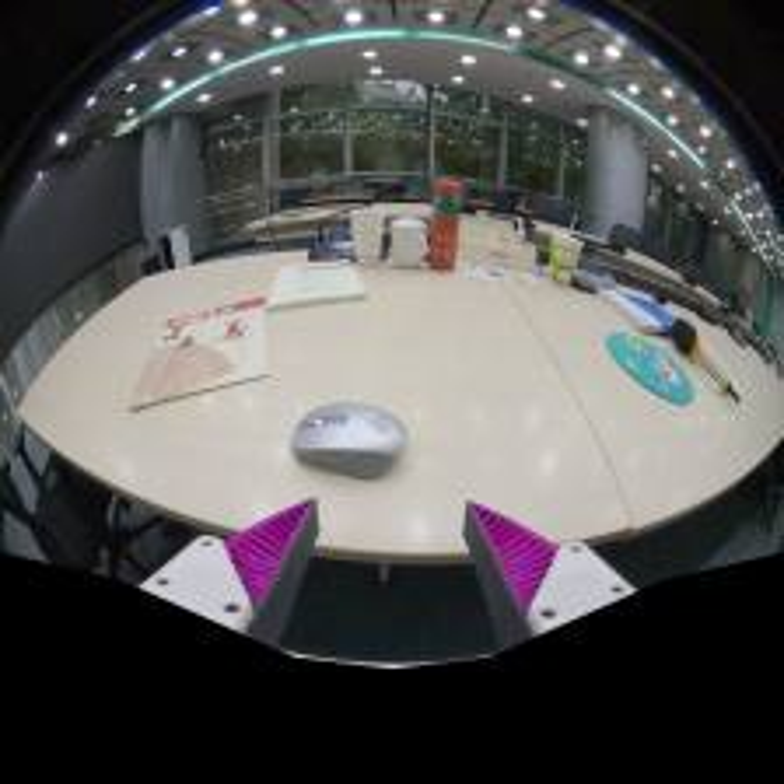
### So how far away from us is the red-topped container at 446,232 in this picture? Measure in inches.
24.6 in

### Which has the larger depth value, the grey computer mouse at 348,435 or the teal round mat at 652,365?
the teal round mat

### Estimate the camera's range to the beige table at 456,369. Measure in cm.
36.9 cm

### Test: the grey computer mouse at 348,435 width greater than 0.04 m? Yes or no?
yes

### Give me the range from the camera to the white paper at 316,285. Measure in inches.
22.4 in

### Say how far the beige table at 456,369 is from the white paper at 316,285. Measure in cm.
35.4 cm

